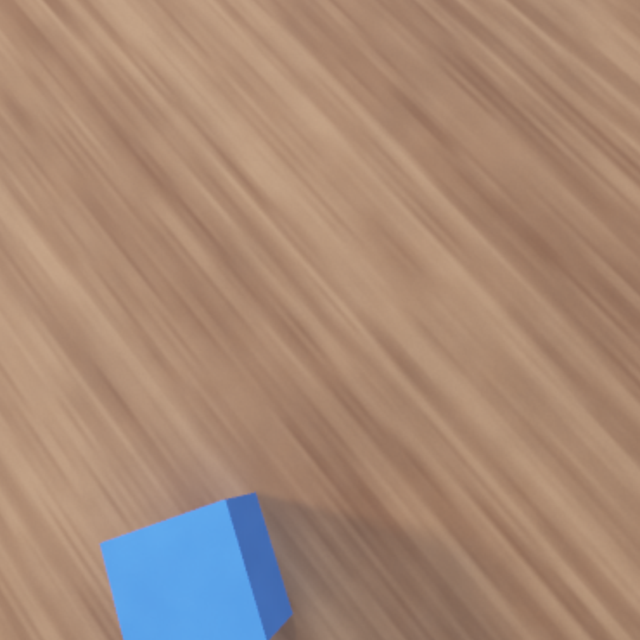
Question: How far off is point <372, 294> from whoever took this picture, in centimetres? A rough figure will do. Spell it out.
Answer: twenty-three centimetres

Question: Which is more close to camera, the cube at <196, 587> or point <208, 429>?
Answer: the cube at <196, 587>

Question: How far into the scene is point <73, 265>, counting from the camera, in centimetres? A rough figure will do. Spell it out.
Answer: twenty-five centimetres

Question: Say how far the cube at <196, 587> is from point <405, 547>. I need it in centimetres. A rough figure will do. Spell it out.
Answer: six centimetres

